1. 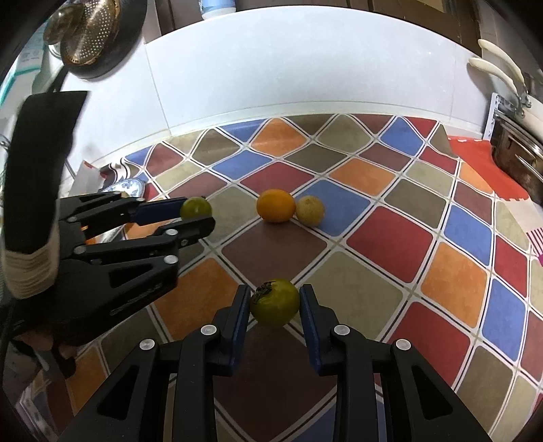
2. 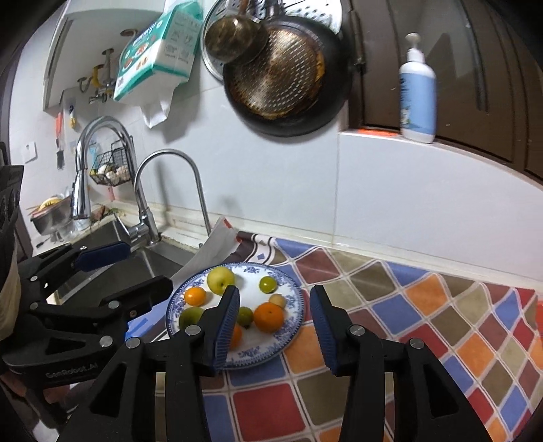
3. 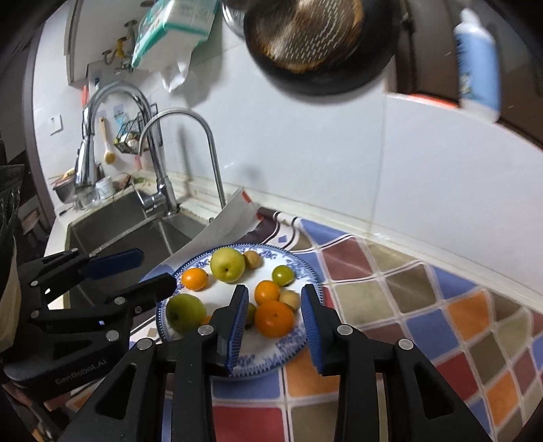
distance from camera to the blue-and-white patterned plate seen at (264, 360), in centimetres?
18.2 centimeters
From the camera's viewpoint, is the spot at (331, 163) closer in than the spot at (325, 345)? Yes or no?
no
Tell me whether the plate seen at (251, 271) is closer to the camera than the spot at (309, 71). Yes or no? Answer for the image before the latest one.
no
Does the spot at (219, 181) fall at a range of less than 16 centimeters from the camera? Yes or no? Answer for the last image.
no
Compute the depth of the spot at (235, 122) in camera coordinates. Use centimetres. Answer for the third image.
35.5 centimeters
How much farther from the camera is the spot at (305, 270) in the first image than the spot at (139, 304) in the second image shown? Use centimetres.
6.3 centimeters
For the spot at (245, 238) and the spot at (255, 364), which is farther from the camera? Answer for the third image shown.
the spot at (245, 238)
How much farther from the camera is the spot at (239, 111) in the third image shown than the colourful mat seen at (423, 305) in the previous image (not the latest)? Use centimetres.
6.5 centimeters
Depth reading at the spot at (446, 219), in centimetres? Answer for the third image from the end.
16.9 centimeters
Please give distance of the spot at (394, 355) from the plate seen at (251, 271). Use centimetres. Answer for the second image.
33.0 centimeters
